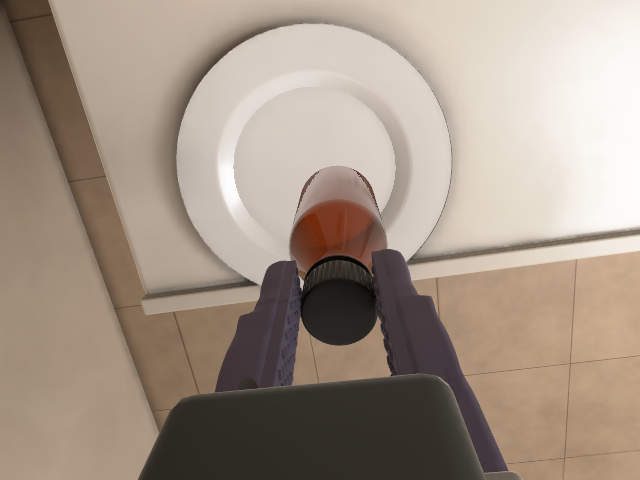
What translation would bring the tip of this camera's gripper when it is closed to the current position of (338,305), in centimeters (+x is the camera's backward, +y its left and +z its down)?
(1.1, 0.0, 1.0)

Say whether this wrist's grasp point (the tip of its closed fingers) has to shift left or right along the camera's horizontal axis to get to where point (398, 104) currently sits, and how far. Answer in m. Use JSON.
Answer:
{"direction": "right", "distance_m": 0.065}

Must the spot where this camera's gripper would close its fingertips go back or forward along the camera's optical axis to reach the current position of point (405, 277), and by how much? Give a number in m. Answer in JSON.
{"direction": "back", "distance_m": 0.026}

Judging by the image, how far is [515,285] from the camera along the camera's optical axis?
1.481 m

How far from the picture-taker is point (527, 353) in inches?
62.07

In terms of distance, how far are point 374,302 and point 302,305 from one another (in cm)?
2.5

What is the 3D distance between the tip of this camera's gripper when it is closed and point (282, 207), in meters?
0.288

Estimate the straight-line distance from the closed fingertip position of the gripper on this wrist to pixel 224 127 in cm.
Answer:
28.6

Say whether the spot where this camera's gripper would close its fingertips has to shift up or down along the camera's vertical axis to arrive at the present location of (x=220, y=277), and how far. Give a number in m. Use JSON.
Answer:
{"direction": "down", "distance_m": 0.027}

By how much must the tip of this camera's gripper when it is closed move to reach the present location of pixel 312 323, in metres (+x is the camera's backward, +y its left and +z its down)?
(0.008, 0.009, 0.017)

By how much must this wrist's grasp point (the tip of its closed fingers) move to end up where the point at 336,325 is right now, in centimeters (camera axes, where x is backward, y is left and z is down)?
(0.8, 0.0, 1.7)

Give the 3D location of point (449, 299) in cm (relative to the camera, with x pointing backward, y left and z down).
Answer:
(-150.3, -43.6, 20.0)

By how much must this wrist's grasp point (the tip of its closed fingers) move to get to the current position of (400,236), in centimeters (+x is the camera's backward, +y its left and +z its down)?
(-27.8, -7.4, -1.7)

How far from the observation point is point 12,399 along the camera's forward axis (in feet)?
3.440

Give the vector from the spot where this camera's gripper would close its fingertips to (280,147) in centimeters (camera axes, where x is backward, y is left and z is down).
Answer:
(-25.9, 4.4, -10.2)

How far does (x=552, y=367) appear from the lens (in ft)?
5.238

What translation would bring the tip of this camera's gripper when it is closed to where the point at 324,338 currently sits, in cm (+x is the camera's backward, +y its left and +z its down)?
(0.6, 0.4, 2.2)

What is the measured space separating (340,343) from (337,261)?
3.0cm

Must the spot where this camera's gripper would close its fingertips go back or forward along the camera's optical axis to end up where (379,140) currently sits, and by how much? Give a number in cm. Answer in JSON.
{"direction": "forward", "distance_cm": 25.5}

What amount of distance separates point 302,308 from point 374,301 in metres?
0.025
